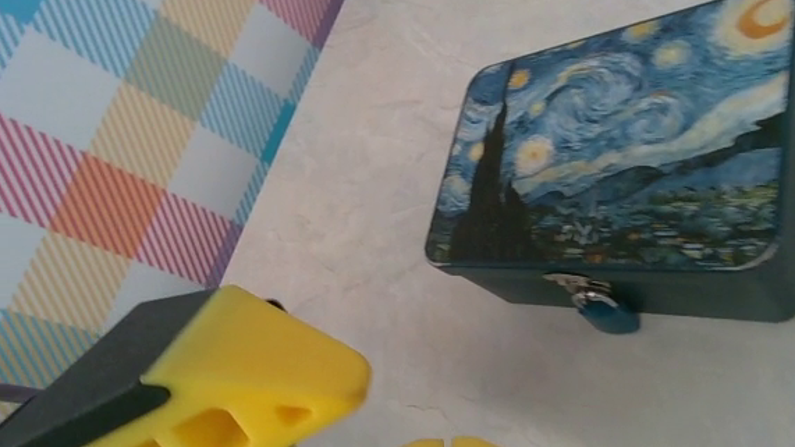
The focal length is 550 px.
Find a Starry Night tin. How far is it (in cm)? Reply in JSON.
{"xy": [631, 169], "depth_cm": 23.9}
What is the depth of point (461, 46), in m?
0.485
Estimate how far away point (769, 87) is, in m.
0.212
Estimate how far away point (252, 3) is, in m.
0.676
